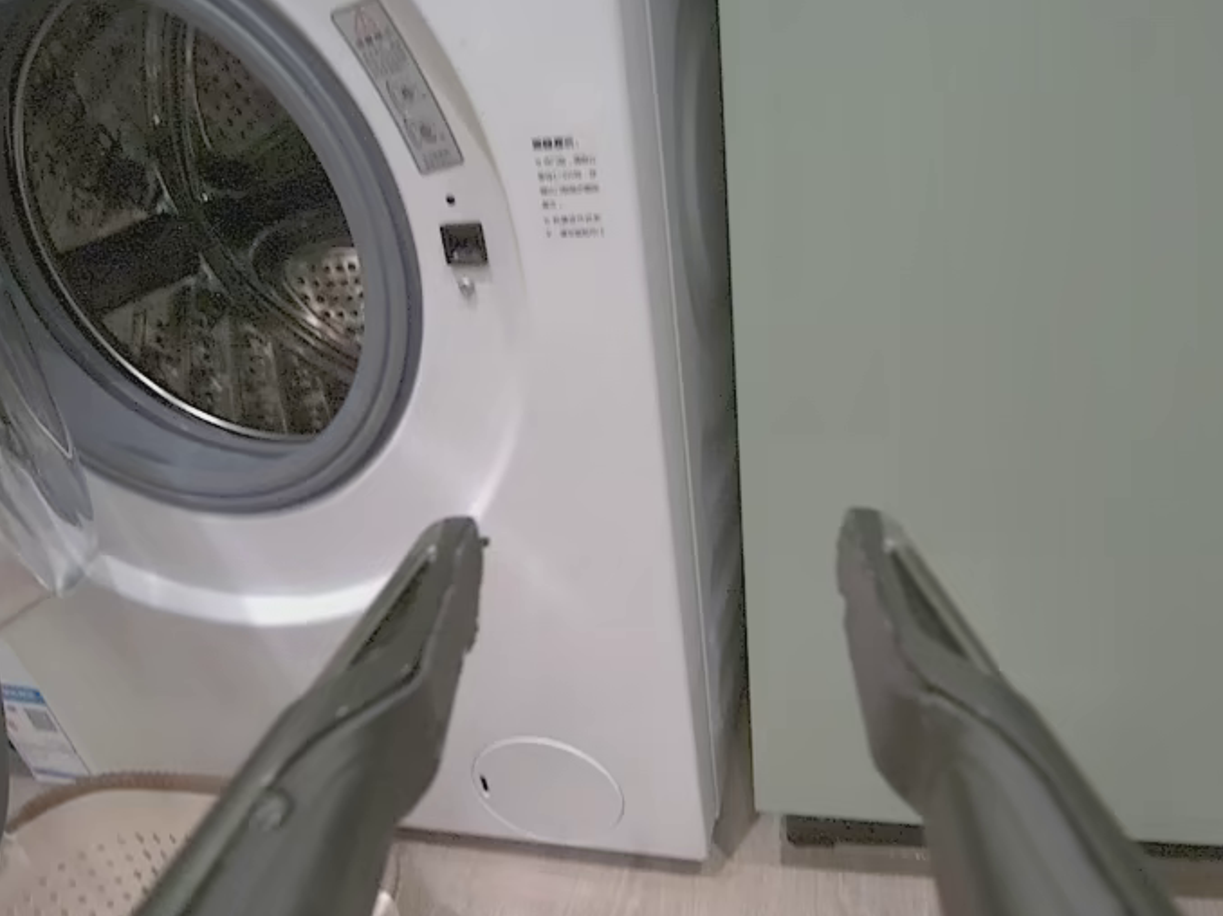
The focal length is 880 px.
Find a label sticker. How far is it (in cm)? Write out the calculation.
Pixel: (368, 29)
Edges: (353, 4), (448, 168)
Span in the image = sqrt((448 - 353)**2 + (168 - 4)**2) = 190 px
Physical span ~ 8.7 cm
Depth = focal length * physical span / span in the image = 880 * 8.7 / 190 = 40.3 cm
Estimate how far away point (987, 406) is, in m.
0.439
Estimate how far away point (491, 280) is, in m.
0.466
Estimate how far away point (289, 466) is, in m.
0.561
